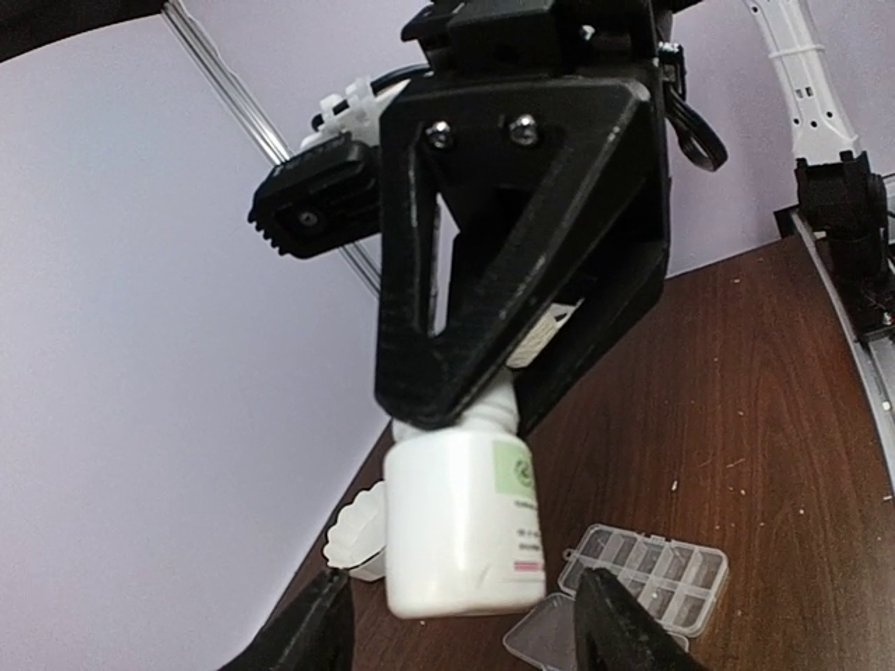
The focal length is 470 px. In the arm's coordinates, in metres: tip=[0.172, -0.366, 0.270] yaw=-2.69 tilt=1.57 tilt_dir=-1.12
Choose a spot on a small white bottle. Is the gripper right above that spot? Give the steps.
Small white bottle: at (464, 555)
Spot straight below the gripper: (465, 593)
Error right in the image ≈ 0.015 m
Error up in the image ≈ -0.012 m, after correcting for the viewing angle (in raw pixels, the point is above the landing spot)
Image right, in the arm's axes = (cos(yaw), sin(yaw)) = (cos(-2.69), sin(-2.69)) = (-0.900, -0.436)
Image up, in the arm's axes = (-sin(yaw), cos(yaw)) = (0.436, -0.900)
Move = error right · image right + error up · image up = 0.015 · (-0.900, -0.436) + (-0.012) · (0.436, -0.900) = (-0.019, 0.004) m
Goal = tip + move = (0.172, -0.366) + (-0.019, 0.004) = (0.153, -0.362) m
Length of the move = √((-0.019)² + 0.004²) = 0.019 m
Lined up (within 0.02 m)? 0.019 < 0.02, so yes
